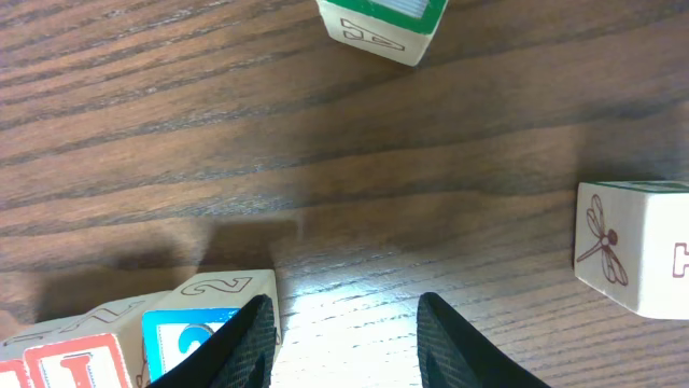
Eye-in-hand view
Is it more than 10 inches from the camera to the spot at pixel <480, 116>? no
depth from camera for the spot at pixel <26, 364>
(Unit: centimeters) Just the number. 9.9
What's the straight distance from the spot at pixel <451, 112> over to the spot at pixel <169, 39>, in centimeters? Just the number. 9.6
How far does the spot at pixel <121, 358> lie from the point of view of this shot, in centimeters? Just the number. 9.6
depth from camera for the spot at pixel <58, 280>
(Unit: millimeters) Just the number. 129
